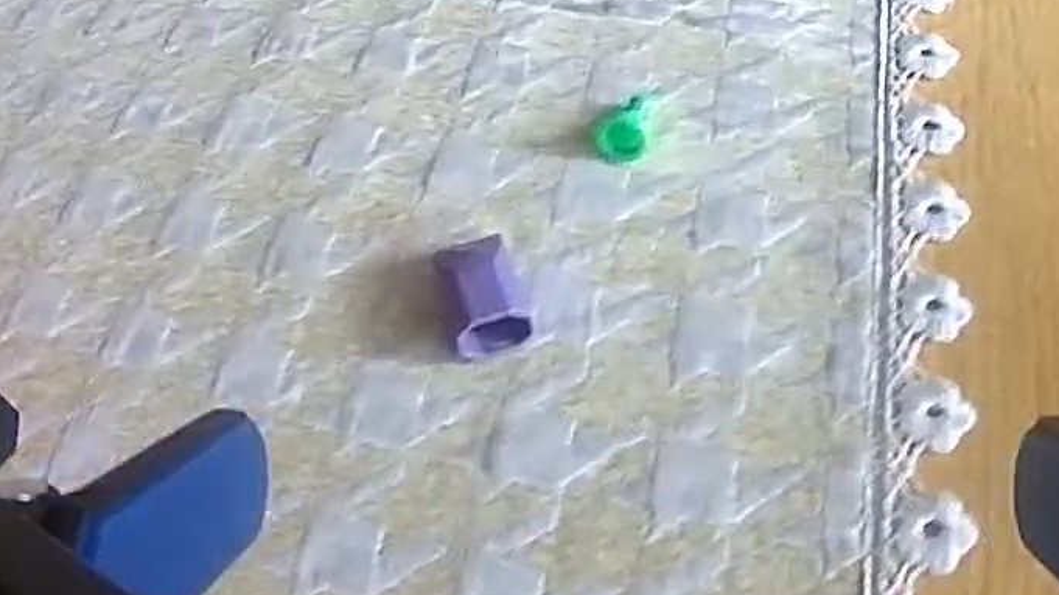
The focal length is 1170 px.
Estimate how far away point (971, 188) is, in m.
0.346
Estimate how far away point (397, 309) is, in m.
0.329
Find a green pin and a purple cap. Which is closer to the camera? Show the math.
Green pin: at (622, 135), depth: about 35.9 cm
Purple cap: at (484, 289), depth: about 31.2 cm
Compare the depths: 31.2 < 35.9
Answer: purple cap
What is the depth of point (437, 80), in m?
0.396
